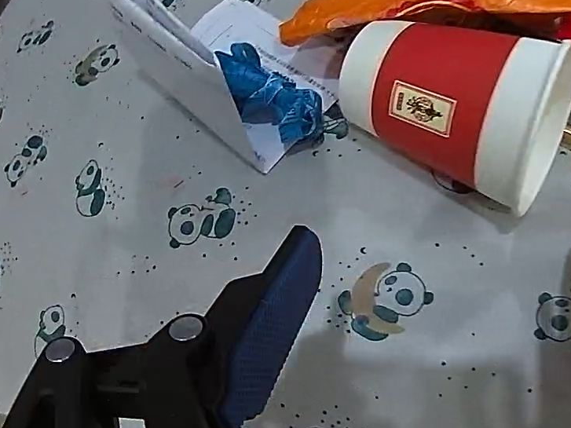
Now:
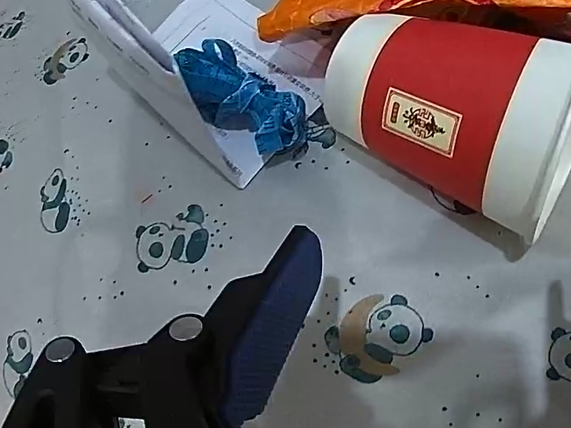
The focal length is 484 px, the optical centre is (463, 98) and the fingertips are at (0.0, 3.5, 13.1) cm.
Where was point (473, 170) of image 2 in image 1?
[466, 148]
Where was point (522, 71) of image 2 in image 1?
[505, 64]
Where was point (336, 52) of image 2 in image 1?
[348, 55]
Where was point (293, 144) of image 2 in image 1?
[311, 134]
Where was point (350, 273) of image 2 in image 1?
[361, 244]
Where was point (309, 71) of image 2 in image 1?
[325, 73]
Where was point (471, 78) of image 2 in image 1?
[464, 72]
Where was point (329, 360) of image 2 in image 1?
[342, 321]
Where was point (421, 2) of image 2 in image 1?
[422, 10]
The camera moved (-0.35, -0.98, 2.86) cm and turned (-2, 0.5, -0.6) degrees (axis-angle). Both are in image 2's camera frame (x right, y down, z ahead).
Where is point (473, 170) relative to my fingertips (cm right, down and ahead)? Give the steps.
Match in image 1: (466, 148)
Lens distortion: small
Without the rotation = (466, 148) rotated by (2, -0.5, 0.6) degrees = (461, 131)
Disparity in y = 131 - 170 = -39 px
Pixels from centre = 131 - 98 = 33 px
Depth = (focal length * move down - pixels from centre * move ahead) / disparity = (484 * (-0.98) - 33 * 2.86) / (-39) = (-474.32 - 94.38) / (-39) = -568.7 / (-39) = 14.6 cm
Right of the camera = (x - centre x) * depth / focal length = (473 - 463) * 14.6 / 484 = 0.3 cm
Down from the camera = (y - centre y) * depth / focal length = (170 - 98) * 14.6 / 484 = 2.2 cm
From the fingertips = (right, down, depth) - fingertips = (0.3, 2.2, 14.6) - (0.0, 3.5, 13.1) = (0.3, -1.3, 1.5) cm
If I closed now, would that point be between the fingertips? no
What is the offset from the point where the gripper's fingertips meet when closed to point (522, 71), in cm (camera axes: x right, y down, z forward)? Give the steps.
Match in image 1: (505, 64)
Lens distortion: small
Without the rotation = (505, 64) rotated by (2, -0.5, 0.6) degrees = (501, 47)
Disparity in y = 47 - 71 = -24 px
Pixels from centre = 47 - 98 = -51 px
Depth = (focal length * move down - pixels from centre * move ahead) / disparity = (484 * (-0.98) - (-51) * 2.86) / (-24) = (-474.32 - (-145.86)) / (-24) = -328.46 / (-24) = 13.7 cm
Right of the camera = (x - centre x) * depth / focal length = (522 - 463) * 13.7 / 484 = 1.7 cm
Down from the camera = (y - centre y) * depth / focal length = (71 - 98) * 13.7 / 484 = -0.8 cm
From the fingertips = (right, down, depth) - fingertips = (1.7, -0.8, 13.7) - (0.0, 3.5, 13.1) = (1.7, -4.3, 0.6) cm
If I closed now, would that point be between the fingertips? no
